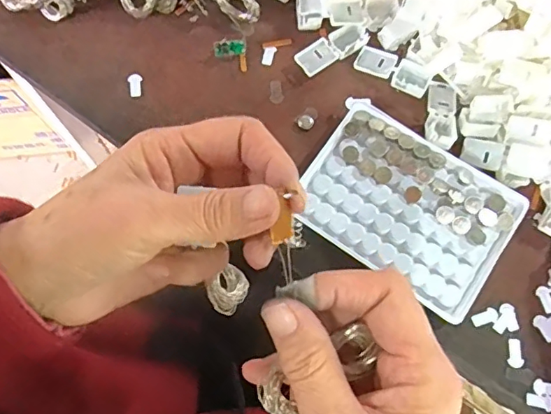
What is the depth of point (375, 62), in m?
0.381
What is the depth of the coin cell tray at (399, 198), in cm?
34.4
